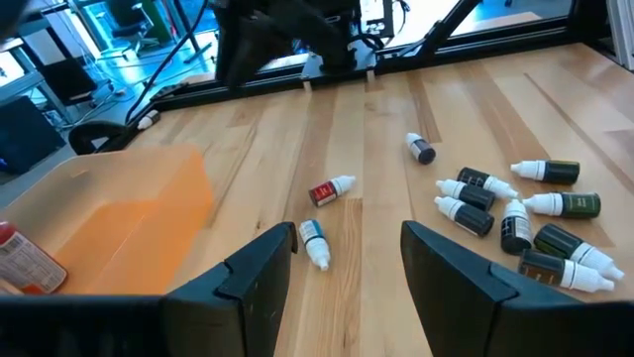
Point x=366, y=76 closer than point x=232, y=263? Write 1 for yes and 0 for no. 0
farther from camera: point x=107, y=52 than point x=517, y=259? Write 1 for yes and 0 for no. 1
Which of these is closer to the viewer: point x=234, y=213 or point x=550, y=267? Point x=550, y=267, I think.
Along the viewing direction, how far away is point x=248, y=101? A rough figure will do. I'd say 22 in.
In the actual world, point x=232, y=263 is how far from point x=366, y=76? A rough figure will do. The distance is about 20 in.
